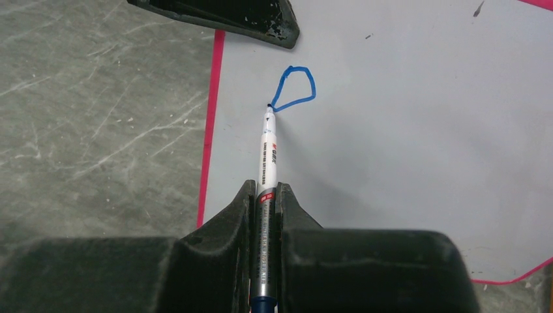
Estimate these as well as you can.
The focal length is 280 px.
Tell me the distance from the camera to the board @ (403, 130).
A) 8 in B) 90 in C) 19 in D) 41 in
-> A
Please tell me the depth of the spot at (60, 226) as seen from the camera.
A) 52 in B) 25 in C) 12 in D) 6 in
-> C
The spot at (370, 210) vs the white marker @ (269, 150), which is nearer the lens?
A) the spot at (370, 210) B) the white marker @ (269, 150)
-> B
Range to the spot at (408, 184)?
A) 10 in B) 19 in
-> A
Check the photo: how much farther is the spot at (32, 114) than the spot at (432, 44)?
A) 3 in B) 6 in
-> B
